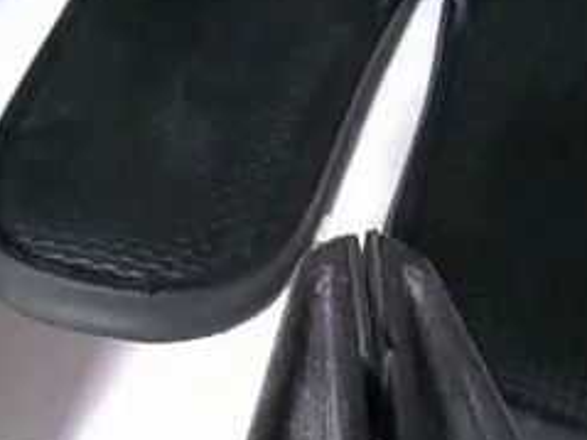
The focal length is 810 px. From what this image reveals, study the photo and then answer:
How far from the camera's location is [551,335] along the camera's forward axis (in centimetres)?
16.2

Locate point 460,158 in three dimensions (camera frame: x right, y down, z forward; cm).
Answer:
(3.8, -1.4, 18.5)

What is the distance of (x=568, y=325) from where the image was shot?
164 mm

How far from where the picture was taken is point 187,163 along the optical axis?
191 mm

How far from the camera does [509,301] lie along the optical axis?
16.5 centimetres

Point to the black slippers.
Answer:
[187, 111]

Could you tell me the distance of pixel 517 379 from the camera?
0.157 meters

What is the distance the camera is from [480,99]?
196 mm

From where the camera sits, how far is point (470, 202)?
178mm

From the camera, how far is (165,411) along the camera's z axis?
1.367ft
